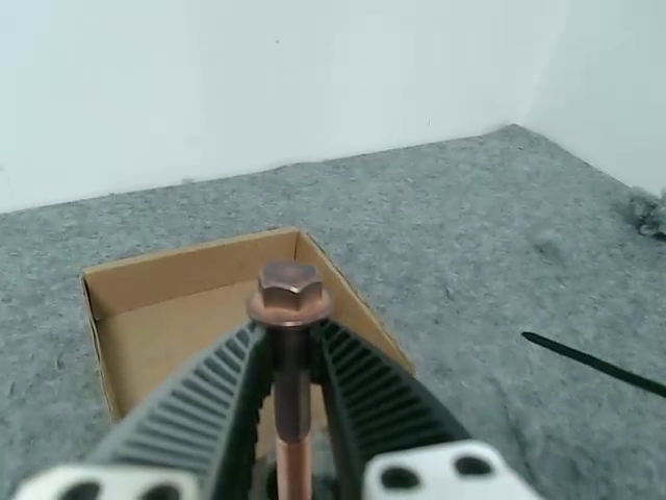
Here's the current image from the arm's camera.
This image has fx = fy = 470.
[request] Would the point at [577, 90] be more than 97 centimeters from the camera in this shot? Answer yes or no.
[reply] No.
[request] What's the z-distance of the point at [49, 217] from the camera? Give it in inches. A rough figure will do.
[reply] About 17 inches.
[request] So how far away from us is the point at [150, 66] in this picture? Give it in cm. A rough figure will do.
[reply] About 44 centimeters.
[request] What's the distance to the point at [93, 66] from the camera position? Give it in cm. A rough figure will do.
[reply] About 42 centimeters.
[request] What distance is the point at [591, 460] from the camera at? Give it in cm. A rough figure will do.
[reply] About 26 centimeters.
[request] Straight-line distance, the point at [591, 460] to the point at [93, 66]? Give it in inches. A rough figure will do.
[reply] About 19 inches.
